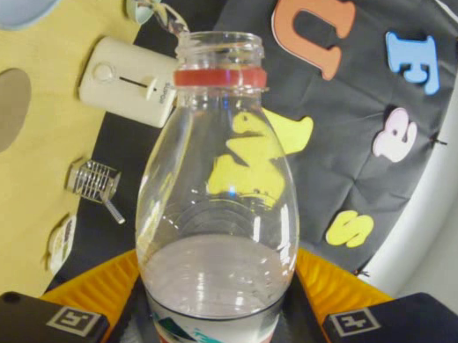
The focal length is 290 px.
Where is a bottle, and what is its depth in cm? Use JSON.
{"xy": [218, 207], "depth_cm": 8.7}
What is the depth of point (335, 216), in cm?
108.5
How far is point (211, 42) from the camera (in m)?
0.089
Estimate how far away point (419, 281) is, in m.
1.589
